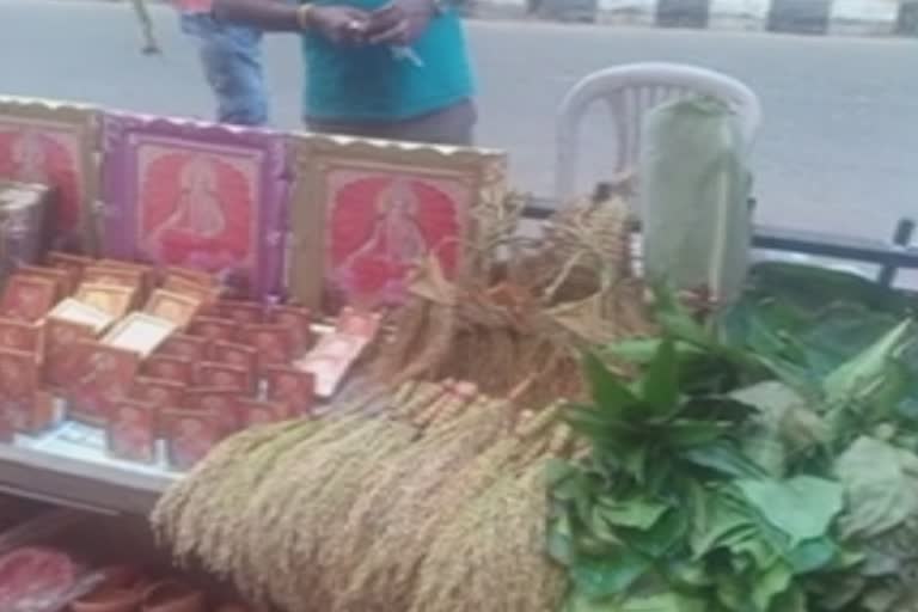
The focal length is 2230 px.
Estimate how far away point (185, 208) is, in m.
3.429
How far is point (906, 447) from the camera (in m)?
2.790
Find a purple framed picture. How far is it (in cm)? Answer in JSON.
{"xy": [196, 197], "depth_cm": 341.6}
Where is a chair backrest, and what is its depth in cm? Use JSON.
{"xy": [634, 106], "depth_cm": 451.9}
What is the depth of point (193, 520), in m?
2.962
